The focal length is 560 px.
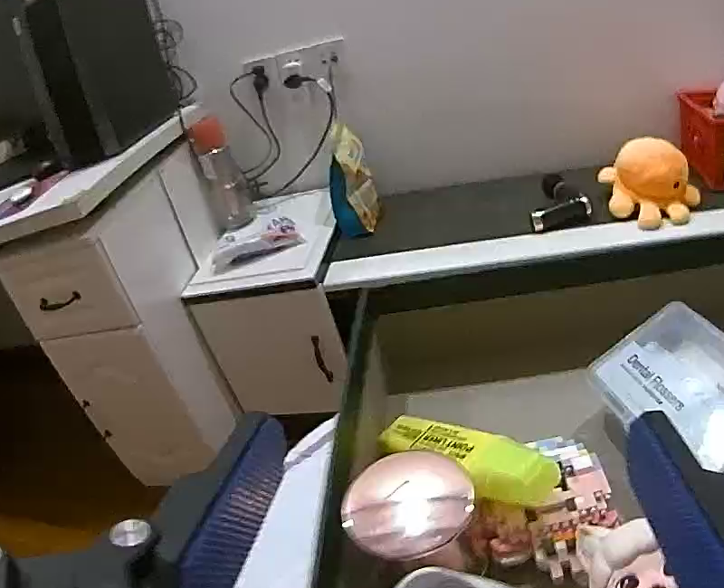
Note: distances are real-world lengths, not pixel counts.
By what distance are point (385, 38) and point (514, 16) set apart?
28.1 cm

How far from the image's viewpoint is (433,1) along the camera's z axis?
1057 mm

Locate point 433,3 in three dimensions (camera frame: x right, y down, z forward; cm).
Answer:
(13.3, -61.4, 105.9)

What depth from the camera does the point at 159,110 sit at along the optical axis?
113.2 cm

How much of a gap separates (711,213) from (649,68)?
1.272 feet

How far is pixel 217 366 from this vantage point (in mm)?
1193

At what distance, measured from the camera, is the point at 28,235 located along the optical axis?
89.4 cm

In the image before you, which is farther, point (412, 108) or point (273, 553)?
point (412, 108)

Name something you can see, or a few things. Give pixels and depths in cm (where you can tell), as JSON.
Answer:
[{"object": "yellow highlighter box", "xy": [464, 459], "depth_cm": 20.2}, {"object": "clear floss box", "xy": [700, 391]}, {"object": "low dark-topped cabinet", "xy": [464, 219], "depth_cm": 111.1}, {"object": "white desk", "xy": [39, 219], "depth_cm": 85.0}, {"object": "pink round compact", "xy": [410, 504], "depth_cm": 18.0}, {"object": "dark open drawer", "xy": [356, 382], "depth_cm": 24.8}]

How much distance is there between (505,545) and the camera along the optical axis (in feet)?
0.627

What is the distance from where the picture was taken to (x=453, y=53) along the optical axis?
43.87 inches

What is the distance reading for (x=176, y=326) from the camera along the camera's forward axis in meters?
1.078

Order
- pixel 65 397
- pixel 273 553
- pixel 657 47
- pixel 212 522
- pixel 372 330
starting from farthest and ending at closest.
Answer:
1. pixel 65 397
2. pixel 657 47
3. pixel 372 330
4. pixel 273 553
5. pixel 212 522

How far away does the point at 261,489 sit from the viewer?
0.348 ft

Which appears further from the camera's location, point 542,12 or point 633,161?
point 542,12

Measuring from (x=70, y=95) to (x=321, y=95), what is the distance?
0.557 m

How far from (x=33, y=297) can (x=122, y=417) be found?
0.326 m

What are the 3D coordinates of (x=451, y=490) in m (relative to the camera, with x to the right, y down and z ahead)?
(0.029, 0.067, 0.180)
